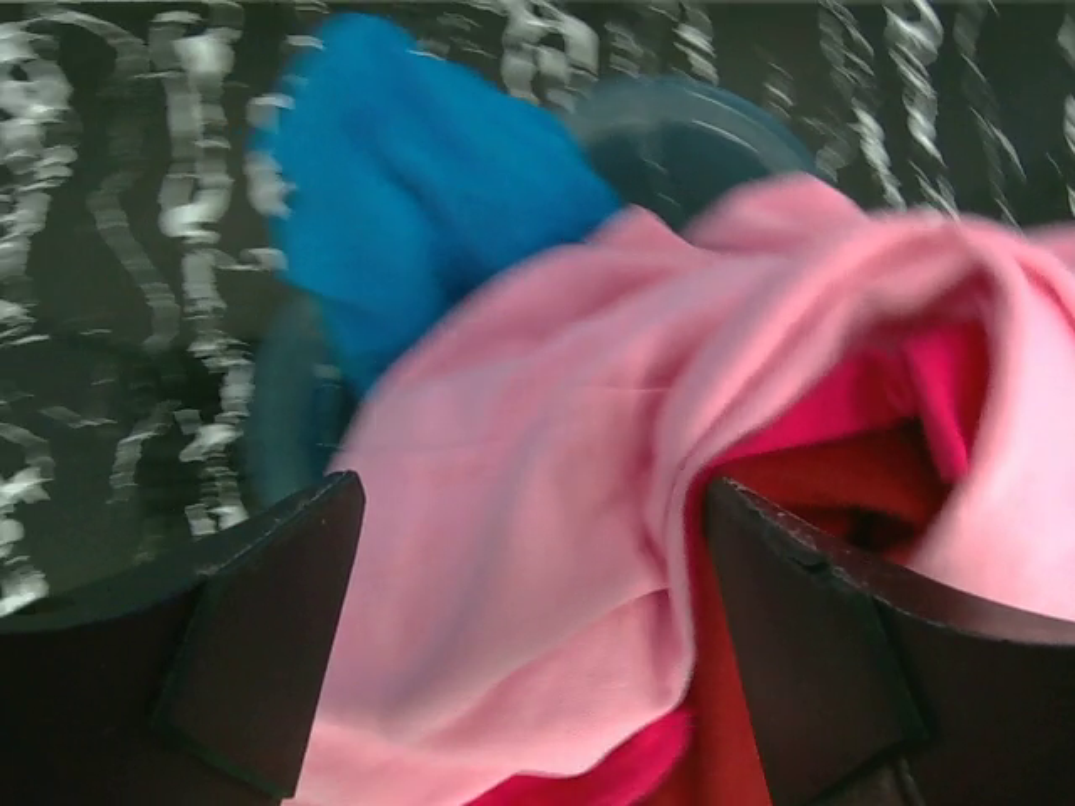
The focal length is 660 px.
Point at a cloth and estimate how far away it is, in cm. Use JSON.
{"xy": [427, 177], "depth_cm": 22.4}
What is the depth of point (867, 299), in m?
0.139
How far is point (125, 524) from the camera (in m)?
0.284
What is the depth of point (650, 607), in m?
0.147
